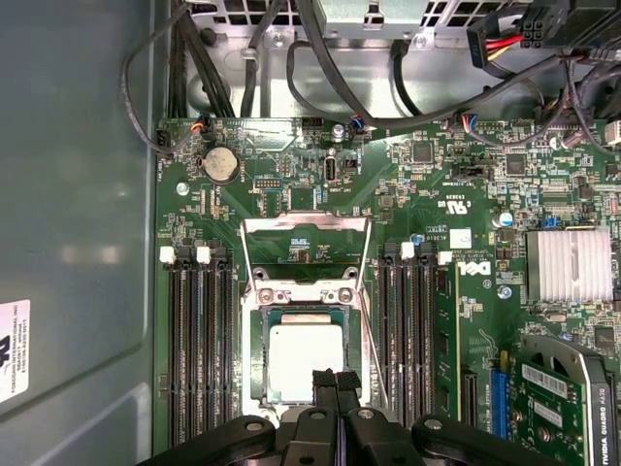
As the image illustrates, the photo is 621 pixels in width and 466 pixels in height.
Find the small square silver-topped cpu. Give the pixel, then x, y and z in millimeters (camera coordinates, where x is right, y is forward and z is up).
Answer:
[303,354], at (-4, 220, -67)

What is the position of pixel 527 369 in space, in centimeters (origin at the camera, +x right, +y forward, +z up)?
(11.2, 19.6, -6.8)

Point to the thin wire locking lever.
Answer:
(374, 350)

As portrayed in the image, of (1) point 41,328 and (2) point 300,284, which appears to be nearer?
(1) point 41,328

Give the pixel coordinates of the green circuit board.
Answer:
(437, 194)

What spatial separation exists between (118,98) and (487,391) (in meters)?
0.263

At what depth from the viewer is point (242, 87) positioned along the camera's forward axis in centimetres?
25.3

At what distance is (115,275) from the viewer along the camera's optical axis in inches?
7.43

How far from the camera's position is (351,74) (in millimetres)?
251

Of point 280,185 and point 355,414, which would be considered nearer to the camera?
point 355,414

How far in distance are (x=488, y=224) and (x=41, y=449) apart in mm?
242

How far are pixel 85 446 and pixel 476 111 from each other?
0.279 meters

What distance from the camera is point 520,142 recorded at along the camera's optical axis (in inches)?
8.93

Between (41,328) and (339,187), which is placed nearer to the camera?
(41,328)

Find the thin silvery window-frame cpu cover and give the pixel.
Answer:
[306, 223]

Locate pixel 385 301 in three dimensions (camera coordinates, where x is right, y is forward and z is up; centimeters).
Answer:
(4.5, 22.9, -3.8)

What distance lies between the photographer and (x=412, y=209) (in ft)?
0.767

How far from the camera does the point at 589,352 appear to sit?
16.7 cm

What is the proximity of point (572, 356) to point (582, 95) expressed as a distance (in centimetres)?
15.9

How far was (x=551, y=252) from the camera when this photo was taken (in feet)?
0.728

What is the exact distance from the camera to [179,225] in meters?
0.231
